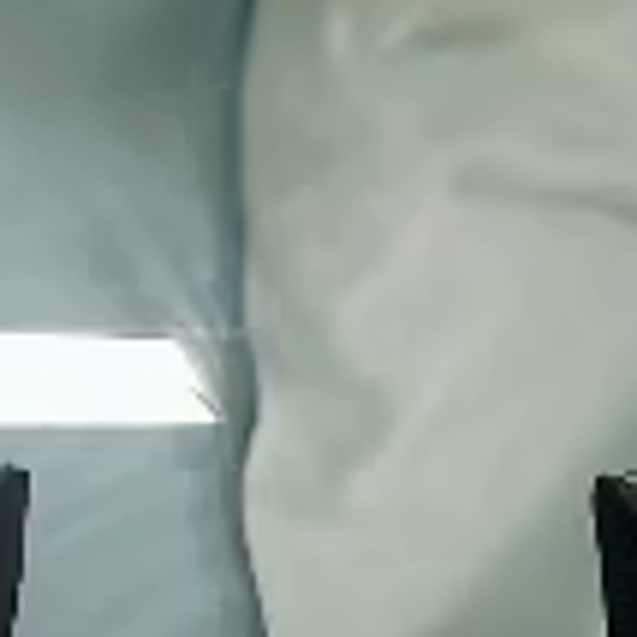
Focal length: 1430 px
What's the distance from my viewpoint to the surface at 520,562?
350 millimetres
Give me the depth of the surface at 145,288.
244 millimetres
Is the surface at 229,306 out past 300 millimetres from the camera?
no
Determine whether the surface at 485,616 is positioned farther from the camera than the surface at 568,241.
yes
